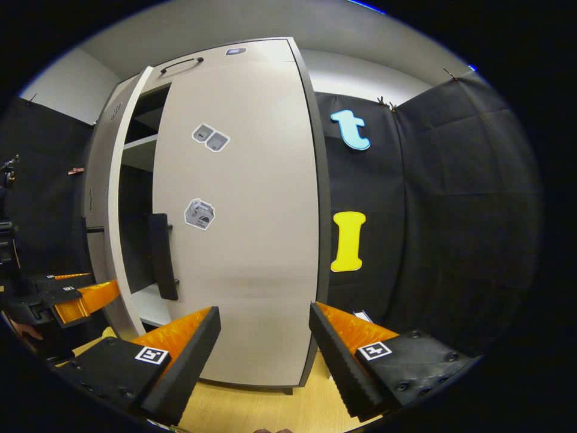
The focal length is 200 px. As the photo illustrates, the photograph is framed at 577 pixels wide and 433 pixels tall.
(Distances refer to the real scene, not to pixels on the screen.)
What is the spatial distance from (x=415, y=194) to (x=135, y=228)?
120.4 cm

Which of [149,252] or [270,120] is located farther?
[149,252]

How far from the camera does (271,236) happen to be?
0.26 meters

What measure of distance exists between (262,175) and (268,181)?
11mm

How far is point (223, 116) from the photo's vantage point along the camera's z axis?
0.809ft

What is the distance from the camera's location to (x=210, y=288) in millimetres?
250

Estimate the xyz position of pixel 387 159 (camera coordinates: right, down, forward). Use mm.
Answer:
(545, -345, 899)

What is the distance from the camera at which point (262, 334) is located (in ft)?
0.86

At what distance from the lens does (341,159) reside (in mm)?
880

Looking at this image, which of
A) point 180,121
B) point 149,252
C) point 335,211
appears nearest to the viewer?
point 180,121

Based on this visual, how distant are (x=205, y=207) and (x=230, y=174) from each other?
6.2 centimetres

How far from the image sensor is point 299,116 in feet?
0.85

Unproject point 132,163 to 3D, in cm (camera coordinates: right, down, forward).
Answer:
(-43.7, -18.1, 39.7)

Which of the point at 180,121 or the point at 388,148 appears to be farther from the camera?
the point at 388,148

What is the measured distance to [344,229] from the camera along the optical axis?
0.88 meters

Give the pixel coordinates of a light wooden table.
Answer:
(246, 408)

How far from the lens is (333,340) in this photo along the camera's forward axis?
84mm

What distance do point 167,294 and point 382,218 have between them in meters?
0.95
